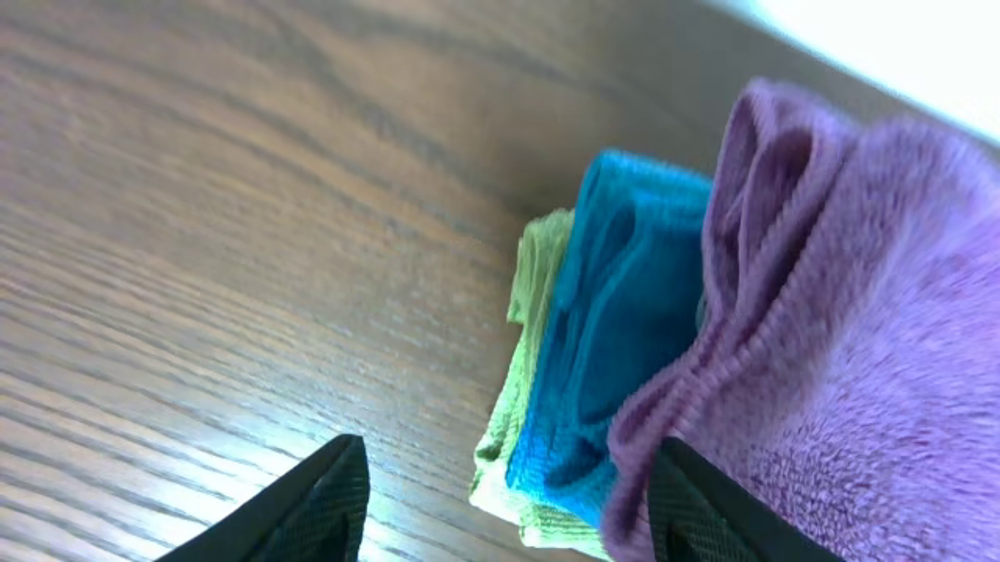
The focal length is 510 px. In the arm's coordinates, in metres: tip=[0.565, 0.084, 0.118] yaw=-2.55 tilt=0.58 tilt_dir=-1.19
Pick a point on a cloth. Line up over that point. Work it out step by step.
Cloth: pixel (619, 330)
Spot straight below the gripper: (462, 392)
Gap right in the image ≈ 0.040 m
Gap up in the image ≈ 0.025 m
Image right, in the arm's axes = (cos(yaw), sin(yaw)) = (cos(-2.55), sin(-2.55)) = (-0.830, -0.558)
Image up, in the arm's axes = (-sin(yaw), cos(yaw)) = (0.558, -0.830)
Move = gap right × image right + gap up × image up = 0.040 × (-0.830, -0.558) + 0.025 × (0.558, -0.830) = (-0.019, -0.043) m
New position = tip + move = (0.565, 0.084) + (-0.019, -0.043) = (0.546, 0.041) m
Distance to move = √((-0.019)² + (-0.043)²) = 0.047 m
Lined up before moving (within 0.02 m)? 0.047 ≥ 0.02, so no
